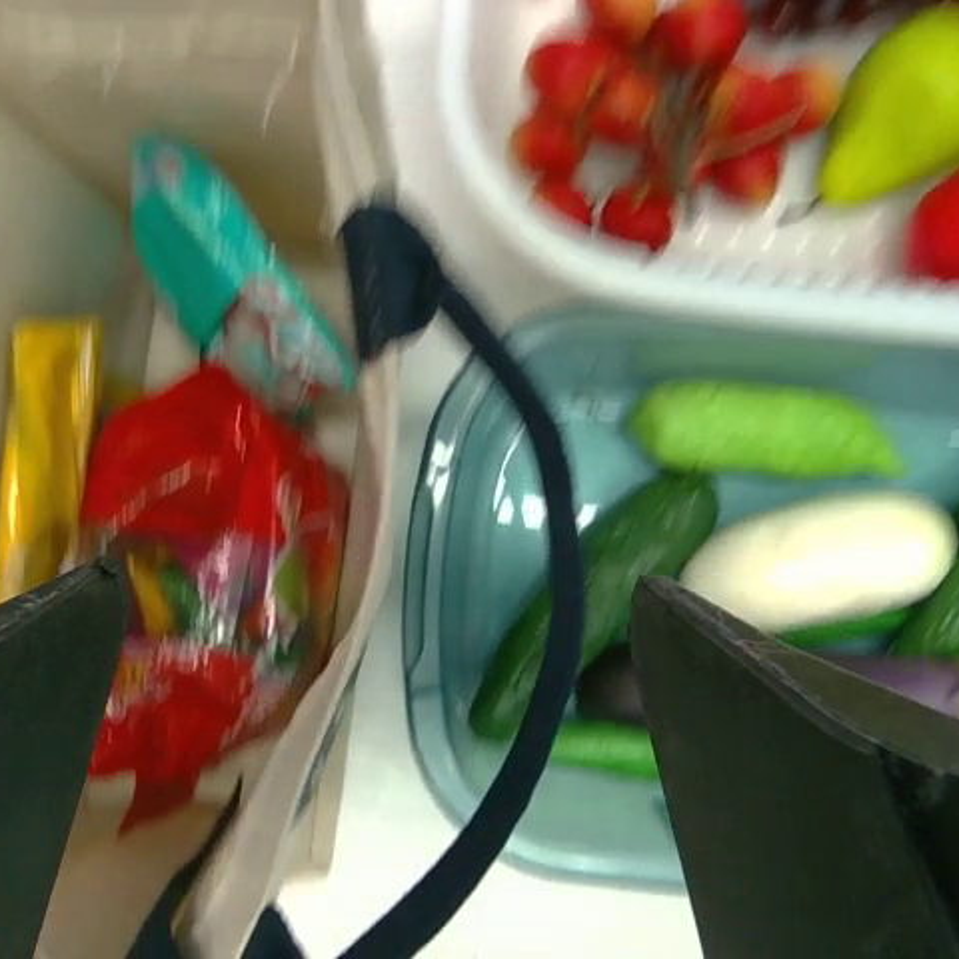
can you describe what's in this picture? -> a blurry view from above, between dark gripper fingers, of a bag with colorful packets in it beside a tub of vegetables and a white basket of fruit.
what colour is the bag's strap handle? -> dark navy blue
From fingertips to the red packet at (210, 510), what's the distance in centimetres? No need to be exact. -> About 20 centimetres straight-line.
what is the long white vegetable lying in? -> it's lying in a blue-green plastic tub with other vegetables.
